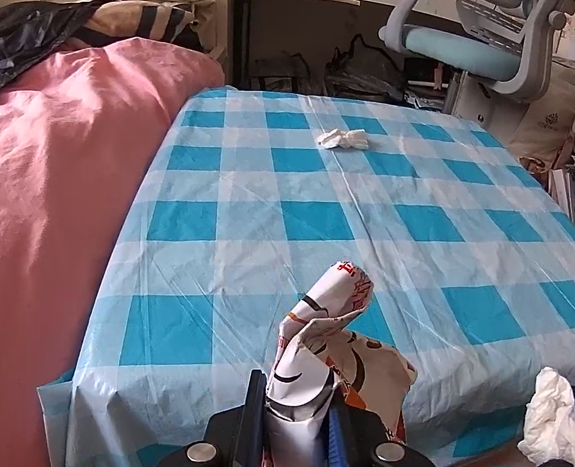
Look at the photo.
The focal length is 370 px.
How far back from the lens is the surface at <532, 232>? Reply in plain English. The photo places the surface at <532, 232> at a depth of 34 cm.
Which of the surface at <132, 461> and the surface at <256, 82> is the camera farther from? Reply in plain English. Given the surface at <132, 461> and the surface at <256, 82>, the farther one from the lens is the surface at <256, 82>.
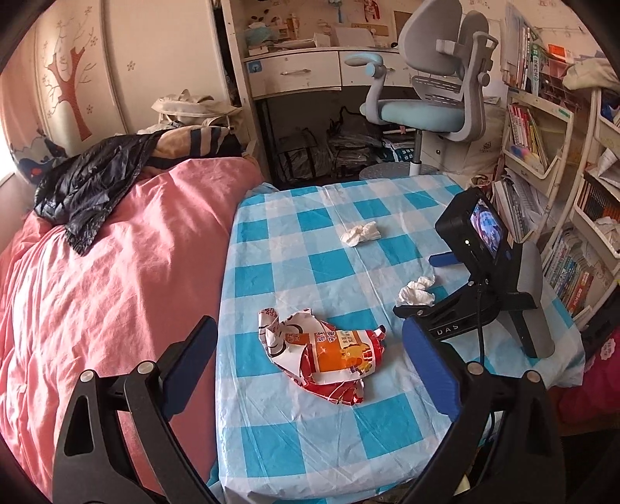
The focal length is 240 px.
How far back from the lens is the surface at <514, 259>? Reply in plain English. The photo places the surface at <514, 259> at a depth of 16 cm.
Which of the surface at <369, 309> and the surface at <299, 127> is the camera farther from? Reply in plain English. Given the surface at <369, 309> and the surface at <299, 127>, the farther one from the lens is the surface at <299, 127>.
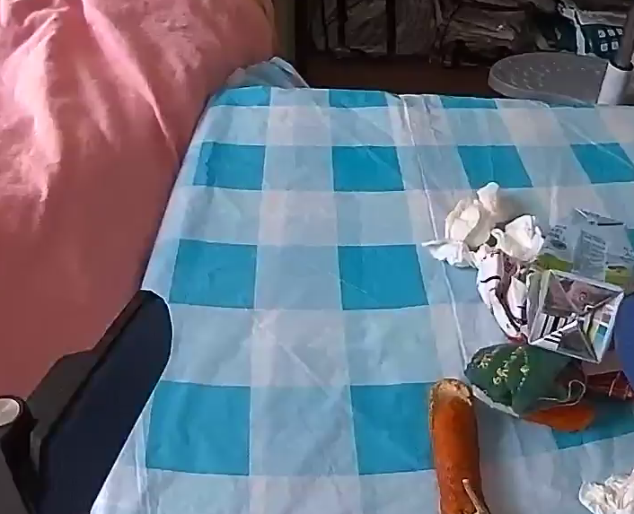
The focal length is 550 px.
How far back from the lens is the surface at <489, 39>? Reply in plain English. The photo places the surface at <489, 39> at a depth of 133 cm.
Which of the surface at <183, 169> and the surface at <64, 297> is the camera farther from? Reply in plain English. Given the surface at <183, 169> and the surface at <64, 297>, the farther one from the lens is the surface at <183, 169>.
